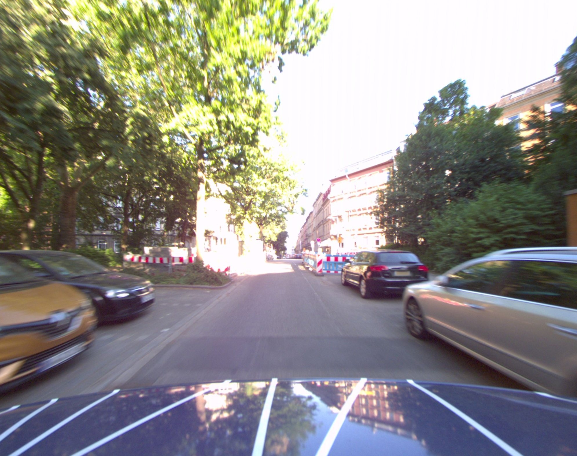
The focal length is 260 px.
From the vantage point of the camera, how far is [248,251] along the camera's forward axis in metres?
22.5

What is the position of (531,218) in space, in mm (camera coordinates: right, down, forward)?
(8390, -287, 9672)

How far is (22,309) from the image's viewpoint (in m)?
2.78

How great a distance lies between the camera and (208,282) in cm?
968

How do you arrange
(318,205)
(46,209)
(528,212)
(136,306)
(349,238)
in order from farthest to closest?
(318,205), (349,238), (46,209), (528,212), (136,306)

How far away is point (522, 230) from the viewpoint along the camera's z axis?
31.8 ft

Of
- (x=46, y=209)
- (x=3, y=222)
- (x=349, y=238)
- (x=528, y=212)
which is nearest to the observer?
(x=528, y=212)

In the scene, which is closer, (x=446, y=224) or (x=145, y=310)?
(x=145, y=310)

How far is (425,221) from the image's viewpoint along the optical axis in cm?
1540

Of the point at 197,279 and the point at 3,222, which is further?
the point at 3,222

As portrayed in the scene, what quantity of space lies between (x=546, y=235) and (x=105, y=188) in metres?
25.5

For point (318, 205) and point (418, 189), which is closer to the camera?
point (418, 189)

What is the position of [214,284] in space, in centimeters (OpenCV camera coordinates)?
(-284, 217, 974)

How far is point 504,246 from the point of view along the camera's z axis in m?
10.6

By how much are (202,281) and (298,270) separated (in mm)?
8585

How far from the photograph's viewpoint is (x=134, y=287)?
5488 millimetres

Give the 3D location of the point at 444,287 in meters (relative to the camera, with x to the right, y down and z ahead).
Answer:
(2.09, 0.81, 3.62)

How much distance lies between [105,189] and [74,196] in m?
3.71

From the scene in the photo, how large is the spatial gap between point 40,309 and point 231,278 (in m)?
9.05

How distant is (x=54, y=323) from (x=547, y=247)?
44.8 ft

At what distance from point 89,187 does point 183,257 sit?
993cm

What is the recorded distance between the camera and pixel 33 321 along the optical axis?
2658 mm

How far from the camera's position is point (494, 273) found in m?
3.07
